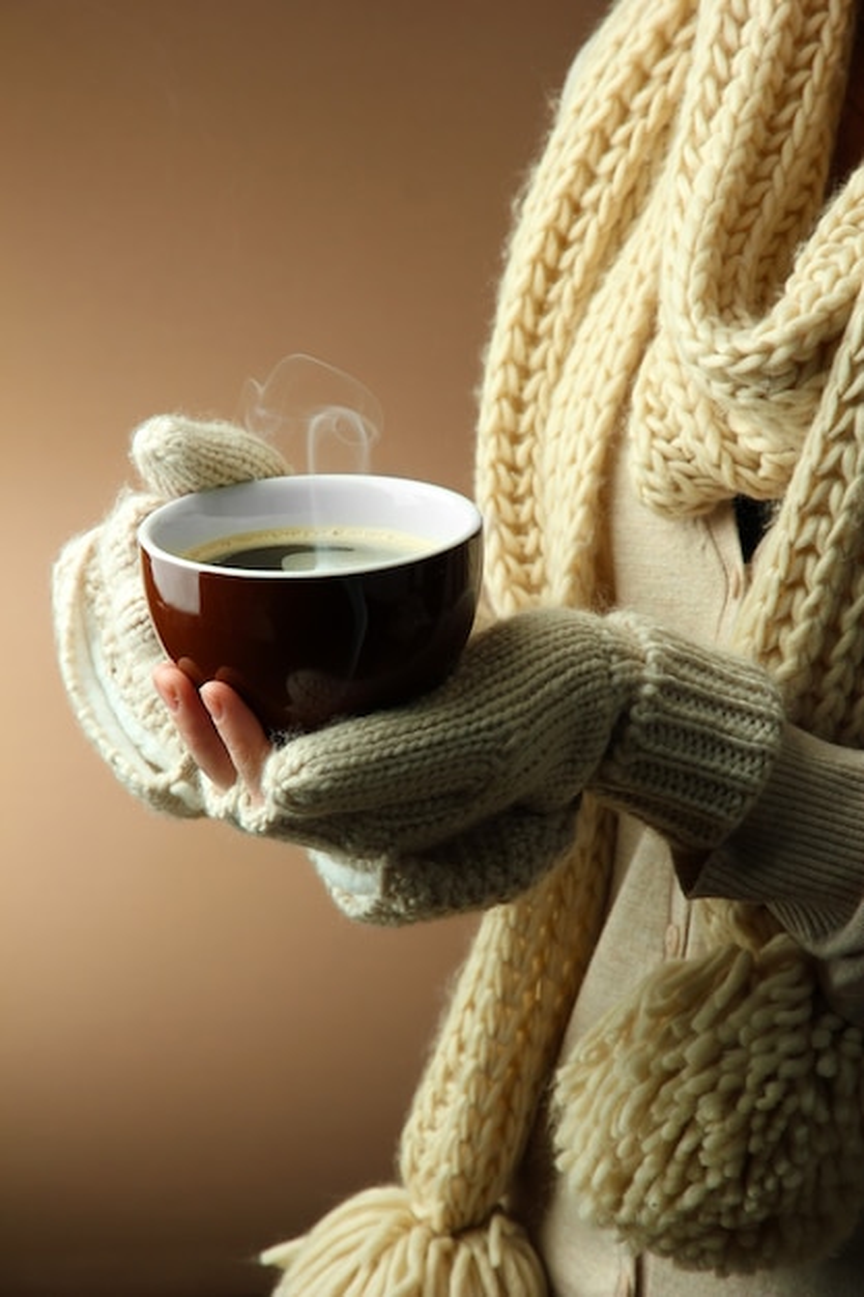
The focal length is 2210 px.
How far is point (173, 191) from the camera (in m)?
1.126
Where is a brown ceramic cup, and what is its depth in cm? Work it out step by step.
Location: (313, 591)
Endpoints: (148, 595), (479, 583)
Apparent size = √((479 − 148)² + (595 − 583)²) = 331 px
True size ≈ 10.6 cm
Distance from the camera = focal length × true size / apparent size = 2210 × 10.6 / 331 = 70.8 cm
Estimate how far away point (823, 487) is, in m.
0.818
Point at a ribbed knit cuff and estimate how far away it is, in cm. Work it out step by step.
Location: (690, 738)
Endpoints: (686, 641), (693, 850)
Apparent size = √((693 − 686)² + (850 − 641)²) = 209 px
True size ≈ 7.4 cm
Distance from the camera = focal length × true size / apparent size = 2210 × 7.4 / 209 = 78.2 cm
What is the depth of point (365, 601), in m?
0.683
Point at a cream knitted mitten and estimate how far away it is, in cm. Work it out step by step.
Location: (527, 763)
Endpoints: (270, 829), (771, 688)
Apparent size = √((771 − 270)² + (829 − 688)²) = 520 px
True size ≈ 17.7 cm
Distance from the camera = focal length × true size / apparent size = 2210 × 17.7 / 520 = 75.2 cm
